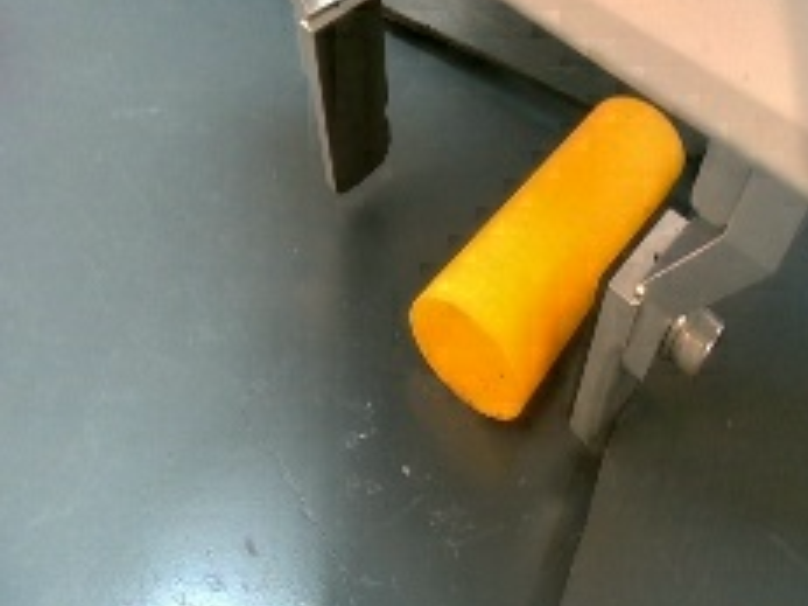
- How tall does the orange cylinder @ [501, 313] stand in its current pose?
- As it sits, the orange cylinder @ [501, 313] is 2.4 cm tall.
